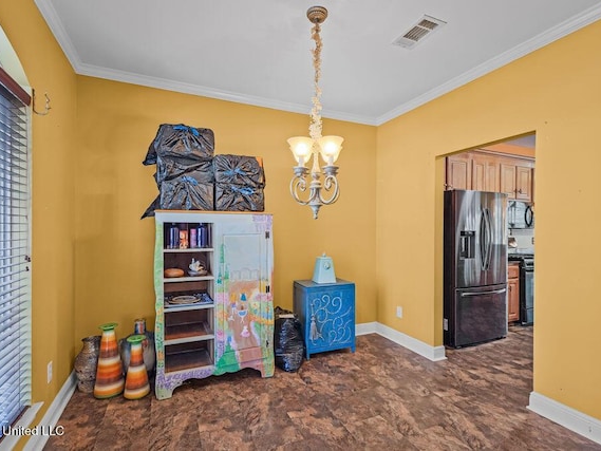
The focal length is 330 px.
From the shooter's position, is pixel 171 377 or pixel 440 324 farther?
pixel 440 324

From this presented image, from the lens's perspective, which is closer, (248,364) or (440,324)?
(248,364)

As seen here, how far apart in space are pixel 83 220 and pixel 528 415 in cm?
394

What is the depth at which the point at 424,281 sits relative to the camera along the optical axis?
3.61 m

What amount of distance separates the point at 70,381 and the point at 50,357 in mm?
573

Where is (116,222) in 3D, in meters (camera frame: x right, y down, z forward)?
(-1.71, -0.03, 3.16)

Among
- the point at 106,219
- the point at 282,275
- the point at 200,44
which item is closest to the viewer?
the point at 200,44

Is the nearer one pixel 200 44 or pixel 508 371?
pixel 200 44

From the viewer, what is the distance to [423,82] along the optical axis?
10.6 ft

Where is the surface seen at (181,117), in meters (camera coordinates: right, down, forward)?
(-1.20, -1.09, 3.39)

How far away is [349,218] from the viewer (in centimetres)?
424

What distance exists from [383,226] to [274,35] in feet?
8.57

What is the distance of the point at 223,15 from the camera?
2.27 meters

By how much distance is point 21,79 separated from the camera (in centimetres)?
189

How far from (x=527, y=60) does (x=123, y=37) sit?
311 centimetres

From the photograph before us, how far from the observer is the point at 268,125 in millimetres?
3784

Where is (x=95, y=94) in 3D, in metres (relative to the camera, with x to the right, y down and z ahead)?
(-1.87, -1.19, 3.08)

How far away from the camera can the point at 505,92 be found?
2724 millimetres

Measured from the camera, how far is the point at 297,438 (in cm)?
218

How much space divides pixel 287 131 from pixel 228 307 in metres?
2.11

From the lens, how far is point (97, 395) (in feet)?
8.72

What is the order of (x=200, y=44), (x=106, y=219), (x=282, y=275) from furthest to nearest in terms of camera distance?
(x=282, y=275) → (x=106, y=219) → (x=200, y=44)

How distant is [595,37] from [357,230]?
2.77 metres
